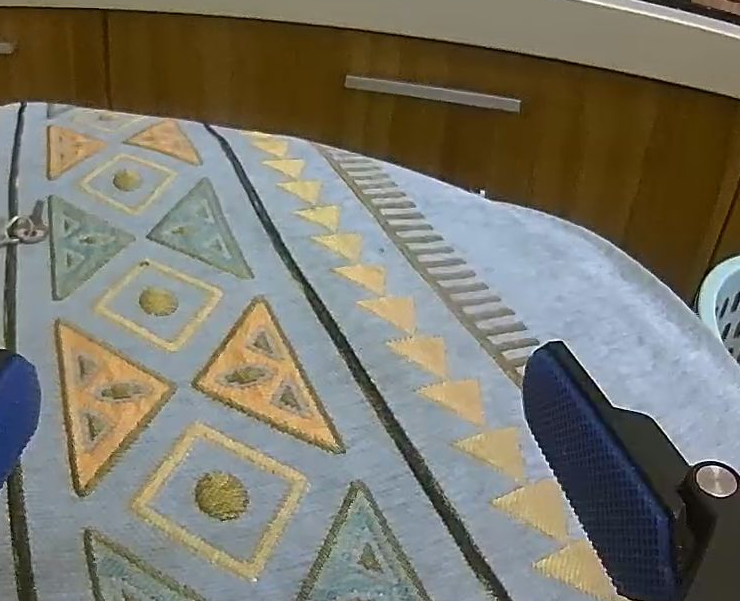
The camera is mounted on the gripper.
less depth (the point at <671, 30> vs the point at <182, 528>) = point at <182, 528>
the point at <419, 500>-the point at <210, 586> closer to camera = point at <210, 586>
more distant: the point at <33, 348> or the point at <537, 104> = point at <537, 104>
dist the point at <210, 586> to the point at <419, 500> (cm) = 7
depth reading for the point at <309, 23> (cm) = 44
